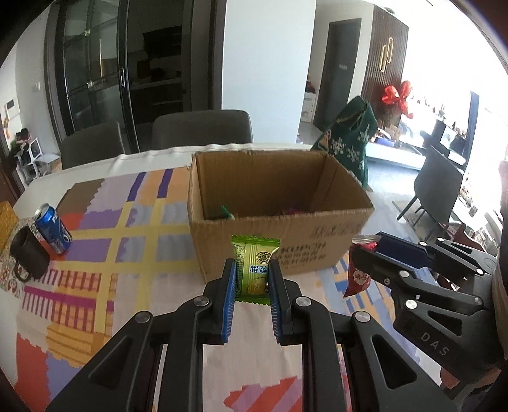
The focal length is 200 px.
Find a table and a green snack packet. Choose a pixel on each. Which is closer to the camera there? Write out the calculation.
Table: pixel (105, 253), depth ~ 30.1 cm
Green snack packet: pixel (255, 268), depth ~ 11.2 cm
Depths: 11.2 < 30.1
Answer: green snack packet
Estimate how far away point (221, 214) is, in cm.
37.4
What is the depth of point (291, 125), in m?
1.389
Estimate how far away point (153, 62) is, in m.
2.284
